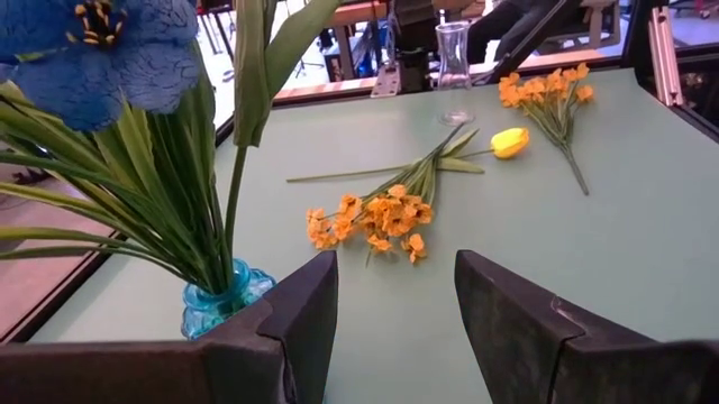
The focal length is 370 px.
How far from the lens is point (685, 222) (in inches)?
13.13

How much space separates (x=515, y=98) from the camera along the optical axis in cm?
56.6

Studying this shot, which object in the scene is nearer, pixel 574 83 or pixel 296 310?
pixel 296 310

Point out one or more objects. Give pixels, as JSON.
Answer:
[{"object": "clear glass vase", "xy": [452, 69]}]

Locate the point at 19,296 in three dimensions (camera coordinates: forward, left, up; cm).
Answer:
(40.4, 38.5, -10.3)

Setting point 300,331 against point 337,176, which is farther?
point 337,176

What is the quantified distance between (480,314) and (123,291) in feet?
1.380

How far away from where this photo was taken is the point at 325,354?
0.285 feet

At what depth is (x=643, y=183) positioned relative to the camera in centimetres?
38.7

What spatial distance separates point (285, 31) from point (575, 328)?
0.159m

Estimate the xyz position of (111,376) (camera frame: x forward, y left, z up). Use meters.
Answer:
(0.036, 0.025, -0.017)

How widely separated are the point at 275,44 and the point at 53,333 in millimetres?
381

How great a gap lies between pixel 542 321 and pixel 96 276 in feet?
1.612

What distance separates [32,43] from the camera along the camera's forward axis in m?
0.069

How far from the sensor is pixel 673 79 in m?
0.513

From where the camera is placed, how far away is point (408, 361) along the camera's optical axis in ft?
0.896

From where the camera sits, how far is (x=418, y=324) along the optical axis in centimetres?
29.8

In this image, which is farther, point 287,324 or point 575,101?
point 575,101
